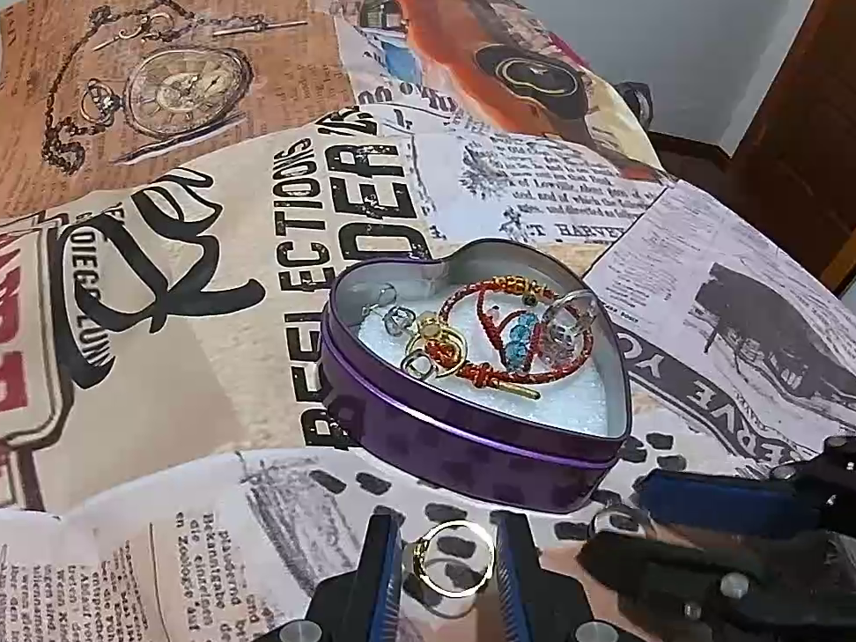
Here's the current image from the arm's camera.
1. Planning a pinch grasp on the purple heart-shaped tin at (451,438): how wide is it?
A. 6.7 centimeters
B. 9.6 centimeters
B
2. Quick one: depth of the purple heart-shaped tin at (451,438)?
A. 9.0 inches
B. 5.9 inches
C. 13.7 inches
B
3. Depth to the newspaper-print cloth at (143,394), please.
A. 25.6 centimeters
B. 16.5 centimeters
B
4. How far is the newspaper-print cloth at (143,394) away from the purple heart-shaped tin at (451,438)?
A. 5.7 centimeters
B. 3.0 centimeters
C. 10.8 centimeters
C
